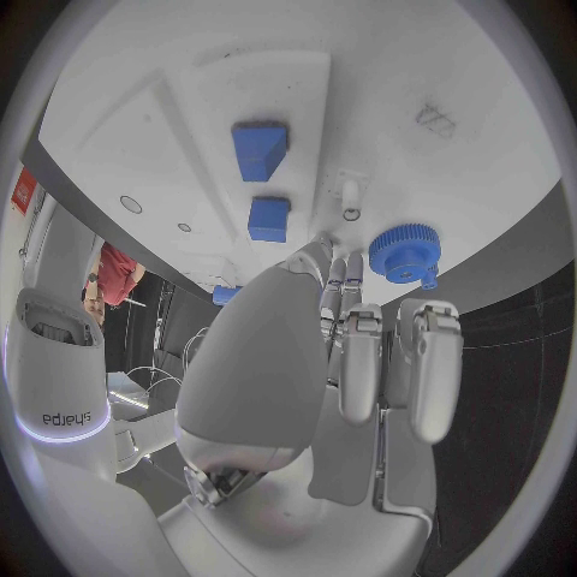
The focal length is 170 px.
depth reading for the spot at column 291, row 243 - 5.0 in.
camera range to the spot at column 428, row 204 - 3.0 in.
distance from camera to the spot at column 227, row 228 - 4.9 in.
